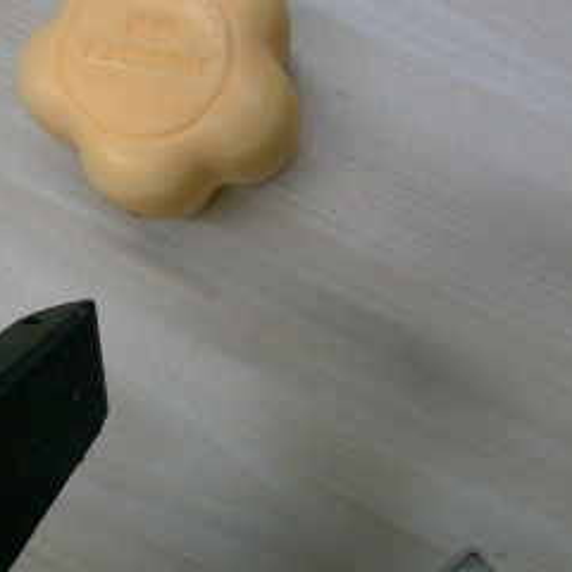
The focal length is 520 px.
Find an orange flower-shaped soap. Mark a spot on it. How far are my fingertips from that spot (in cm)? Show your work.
Where the fingertips would meet: at (347, 315), depth ≈ 11.2 cm
Orange flower-shaped soap: at (160, 101), depth ≈ 10.9 cm
Ahead = object depth - fingertip depth = 10.9 - 11.2 = -0.3 cm
Right of the fingertips ≈ -4.0 cm
Down from the fingertips ≈ -4.5 cm
Straight-line distance = √(ahead² + right² + down²) = √((-0.3)² + (-4.0)² + (-4.5)²) = 6.0 cm
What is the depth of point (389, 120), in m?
0.141
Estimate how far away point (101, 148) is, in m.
0.110
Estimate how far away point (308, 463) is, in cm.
14.1
